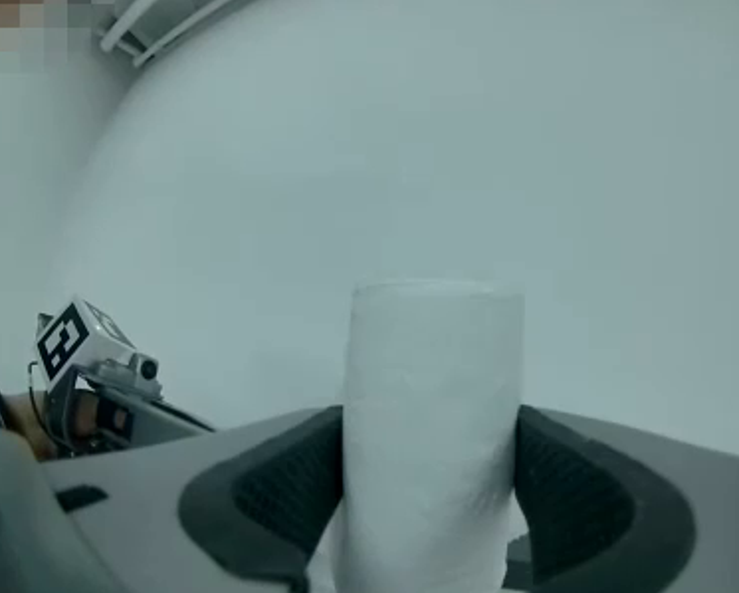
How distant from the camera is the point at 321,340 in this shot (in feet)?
1.141

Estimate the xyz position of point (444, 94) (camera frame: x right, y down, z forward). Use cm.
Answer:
(9.6, -28.5, 35.6)

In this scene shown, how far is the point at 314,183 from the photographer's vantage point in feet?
1.355

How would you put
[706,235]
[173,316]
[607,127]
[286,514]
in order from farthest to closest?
[173,316]
[607,127]
[706,235]
[286,514]

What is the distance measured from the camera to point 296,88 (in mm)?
512

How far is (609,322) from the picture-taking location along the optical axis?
21.8 centimetres

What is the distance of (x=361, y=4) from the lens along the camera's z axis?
0.533 m

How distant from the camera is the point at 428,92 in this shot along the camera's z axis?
1.208ft

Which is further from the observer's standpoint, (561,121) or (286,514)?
(561,121)

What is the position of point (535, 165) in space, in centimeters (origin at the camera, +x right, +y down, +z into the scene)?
(18.2, -14.6, 27.9)

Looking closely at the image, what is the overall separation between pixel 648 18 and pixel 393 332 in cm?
65.3

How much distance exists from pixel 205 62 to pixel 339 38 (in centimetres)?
66.8

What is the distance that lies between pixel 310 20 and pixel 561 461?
0.951m

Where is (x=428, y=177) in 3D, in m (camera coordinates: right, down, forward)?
(0.068, -0.143, 0.335)

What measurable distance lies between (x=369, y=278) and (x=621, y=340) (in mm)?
264

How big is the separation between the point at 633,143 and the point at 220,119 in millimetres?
786

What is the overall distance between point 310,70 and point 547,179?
520mm

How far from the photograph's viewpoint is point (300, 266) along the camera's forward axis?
1.269 feet

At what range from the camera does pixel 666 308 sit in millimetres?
193

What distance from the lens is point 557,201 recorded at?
0.261 meters

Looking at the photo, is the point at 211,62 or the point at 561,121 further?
the point at 211,62

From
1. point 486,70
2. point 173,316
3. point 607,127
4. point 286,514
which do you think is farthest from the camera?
point 173,316

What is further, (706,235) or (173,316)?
(173,316)
